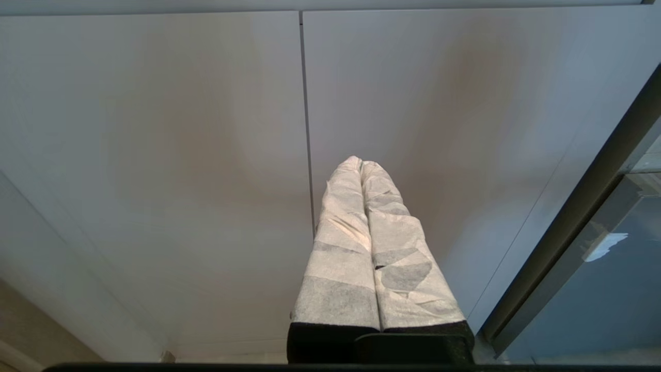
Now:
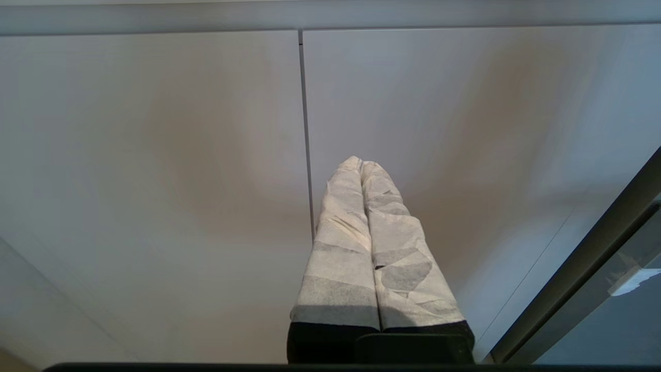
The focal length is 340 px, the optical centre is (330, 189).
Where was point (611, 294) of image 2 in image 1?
[585, 260]
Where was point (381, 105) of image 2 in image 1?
[371, 79]
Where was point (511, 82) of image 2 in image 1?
[485, 58]
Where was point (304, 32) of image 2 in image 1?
[305, 12]
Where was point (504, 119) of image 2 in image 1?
[480, 92]
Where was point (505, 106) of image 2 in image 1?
[480, 80]
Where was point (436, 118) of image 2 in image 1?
[420, 91]
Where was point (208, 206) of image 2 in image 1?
[217, 176]
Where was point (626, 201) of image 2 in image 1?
[596, 173]
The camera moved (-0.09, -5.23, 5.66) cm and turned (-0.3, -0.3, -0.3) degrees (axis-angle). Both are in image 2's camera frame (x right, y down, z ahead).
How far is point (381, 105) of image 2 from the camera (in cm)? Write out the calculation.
Match in image 1: (371, 79)
Lens distortion: small
Corrected for the turn = (371, 79) rotated by (0.3, 0.3, 0.3) degrees = (373, 77)
Shift in y = 77 − 105 = -28 px
Pixels from centre = 77 − 189 = -112 px
Depth = (focal length × move down − pixels from centre × move ahead) / shift = (340 × (-5.23) − (-112) × 5.66) / (-28) = (-1778.2 − (-633.92)) / (-28) = -1144.28 / (-28) = 40.9 cm
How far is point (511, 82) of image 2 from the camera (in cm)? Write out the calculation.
Match in image 1: (485, 58)
Lens distortion: small
Corrected for the turn = (485, 58) rotated by (0.3, 0.3, 0.3) degrees = (488, 56)
Shift in y = 56 − 82 = -26 px
Pixels from centre = 56 − 189 = -133 px
Depth = (focal length × move down − pixels from centre × move ahead) / shift = (340 × (-5.23) − (-133) × 5.66) / (-26) = (-1778.2 − (-752.78)) / (-26) = -1025.42 / (-26) = 39.4 cm
